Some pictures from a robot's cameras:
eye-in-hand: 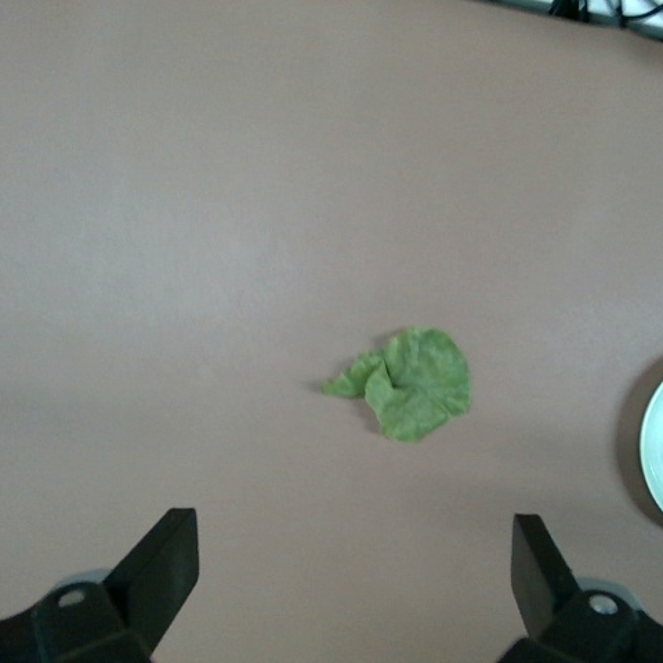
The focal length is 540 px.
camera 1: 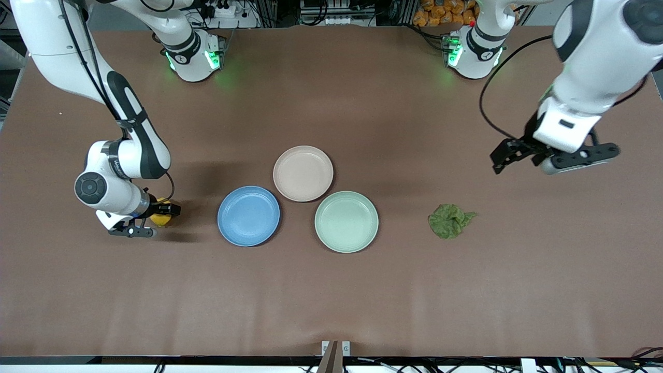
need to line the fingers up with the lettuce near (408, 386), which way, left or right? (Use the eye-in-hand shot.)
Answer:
right
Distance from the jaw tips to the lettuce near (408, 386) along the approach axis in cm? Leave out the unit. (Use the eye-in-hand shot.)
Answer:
35.5
